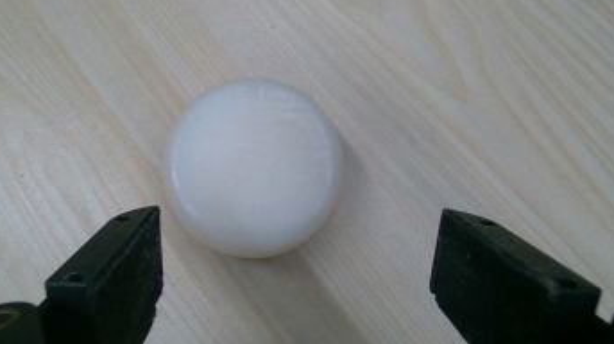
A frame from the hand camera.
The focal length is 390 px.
Input: Planning a pinch grasp: is the soap @ (255, 165) narrower than the 14 centimetres finger gap? Answer yes or no.
Output: yes
Input: Tell me the distance from the camera to the soap @ (255, 165). (in centimeters) Reply in plain English.
Output: I'd say 13.6 centimetres.
